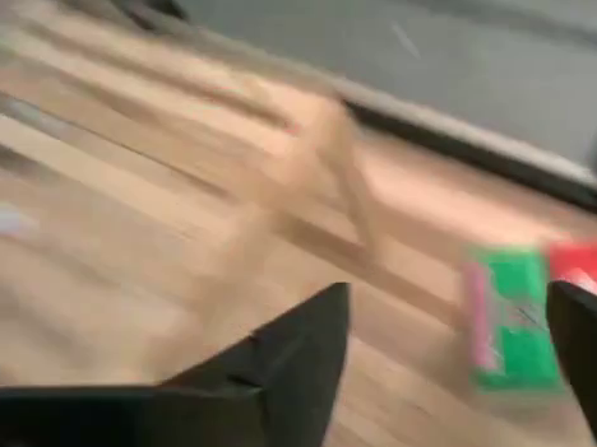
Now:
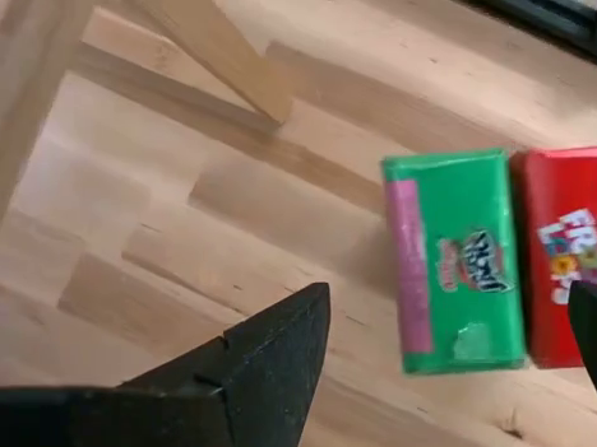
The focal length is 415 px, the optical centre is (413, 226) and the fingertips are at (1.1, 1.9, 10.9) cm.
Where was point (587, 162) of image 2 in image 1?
[584, 252]
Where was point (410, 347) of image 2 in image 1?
[485, 370]
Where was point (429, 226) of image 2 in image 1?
[497, 293]
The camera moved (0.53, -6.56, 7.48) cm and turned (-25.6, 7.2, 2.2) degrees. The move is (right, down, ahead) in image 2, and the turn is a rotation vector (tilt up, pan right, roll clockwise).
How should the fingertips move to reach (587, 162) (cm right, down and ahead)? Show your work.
Match in image 1: (584, 252)
Lens distortion: small
With the camera's turn undone = (584, 252) rotated by (25.6, -7.2, -2.2) degrees = (533, 55)
Shift in y = 55 − 162 = -107 px
Pixels from centre = 55 − 226 = -171 px
Depth = (focal length × move down − pixels from centre × move ahead) / shift = (415 × (-6.56) − (-171) × 7.48) / (-107) = (-2722.4 − (-1279.08)) / (-107) = -1443.32 / (-107) = 13.5 cm
Right of the camera = (x − centre x) × depth / focal length = (587 − 413) × 13.5 / 415 = 5.7 cm
Down from the camera = (y − centre y) × depth / focal length = (162 − 226) × 13.5 / 415 = -2.1 cm
From the fingertips = (right, down, depth) − fingertips = (5.7, -2.1, 13.5) − (1.1, 1.9, 10.9) = (4.6, -4.0, 2.6) cm
Would closing now pinch that exact spot? no
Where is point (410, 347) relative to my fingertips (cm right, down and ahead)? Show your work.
Match in image 1: (485, 370)
Lens distortion: small
With the camera's turn undone = (485, 370) rotated by (25.6, -7.2, -2.2) degrees = (431, 176)
Shift in y = 176 − 347 = -171 px
Pixels from centre = 176 − 226 = -50 px
Depth = (focal length × move down − pixels from centre × move ahead) / shift = (415 × (-6.56) − (-50) × 7.48) / (-171) = (-2722.4 − (-374)) / (-171) = -2348.4 / (-171) = 13.7 cm
Right of the camera = (x − centre x) × depth / focal length = (410 − 413) × 13.7 / 415 = -0.1 cm
Down from the camera = (y − centre y) × depth / focal length = (347 − 226) × 13.7 / 415 = 4.0 cm
From the fingertips = (right, down, depth) − fingertips = (-0.1, 4.0, 13.7) − (1.1, 1.9, 10.9) = (-1.2, 2.1, 2.8) cm
Would closing now pinch that exact spot? no
